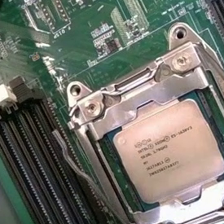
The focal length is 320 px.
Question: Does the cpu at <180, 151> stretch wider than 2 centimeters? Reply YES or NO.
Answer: YES

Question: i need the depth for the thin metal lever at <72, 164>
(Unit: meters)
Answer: 0.166 meters from the camera.

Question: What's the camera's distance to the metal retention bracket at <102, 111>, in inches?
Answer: Its depth is about 6.1 inches.

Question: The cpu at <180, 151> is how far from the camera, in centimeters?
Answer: I'd estimate 14.7 centimeters.

